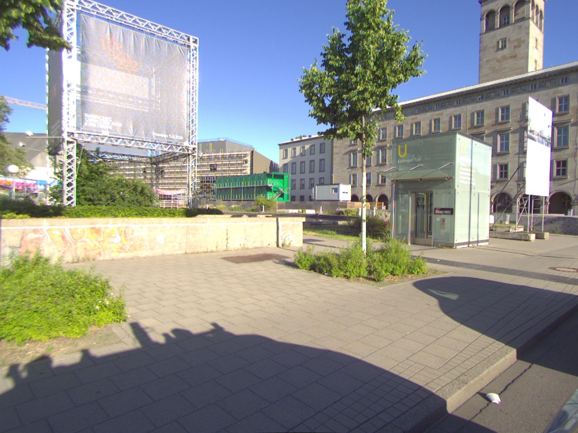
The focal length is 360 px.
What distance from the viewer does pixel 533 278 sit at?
24.1 feet

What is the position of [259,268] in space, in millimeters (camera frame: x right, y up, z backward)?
(-617, -1058, -7612)

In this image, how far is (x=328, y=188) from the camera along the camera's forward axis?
6433 centimetres

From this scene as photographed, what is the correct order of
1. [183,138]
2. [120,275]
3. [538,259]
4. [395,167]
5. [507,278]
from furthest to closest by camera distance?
[183,138]
[395,167]
[538,259]
[507,278]
[120,275]

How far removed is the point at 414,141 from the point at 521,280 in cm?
837

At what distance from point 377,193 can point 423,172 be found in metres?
56.9

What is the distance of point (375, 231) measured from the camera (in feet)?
62.2

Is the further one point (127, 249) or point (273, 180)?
point (273, 180)

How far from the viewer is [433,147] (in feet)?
44.9

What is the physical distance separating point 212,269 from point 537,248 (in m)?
12.6

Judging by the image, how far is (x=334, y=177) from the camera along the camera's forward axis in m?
78.0

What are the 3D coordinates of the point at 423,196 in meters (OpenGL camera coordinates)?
(5.80, 0.81, -15.21)

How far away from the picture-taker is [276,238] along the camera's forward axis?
37.8 feet

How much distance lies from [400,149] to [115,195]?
38.9 ft

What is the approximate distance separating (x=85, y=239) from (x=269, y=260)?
4099 mm

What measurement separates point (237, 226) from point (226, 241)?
0.52m

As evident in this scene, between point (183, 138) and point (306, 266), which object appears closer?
point (306, 266)

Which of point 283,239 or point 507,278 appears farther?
point 283,239

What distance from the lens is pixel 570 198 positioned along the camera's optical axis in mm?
48932

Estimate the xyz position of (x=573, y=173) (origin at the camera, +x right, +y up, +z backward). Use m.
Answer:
(37.22, 5.47, -45.65)

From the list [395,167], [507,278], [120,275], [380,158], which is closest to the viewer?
[120,275]

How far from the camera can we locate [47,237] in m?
7.61

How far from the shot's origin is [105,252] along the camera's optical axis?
8.31 meters
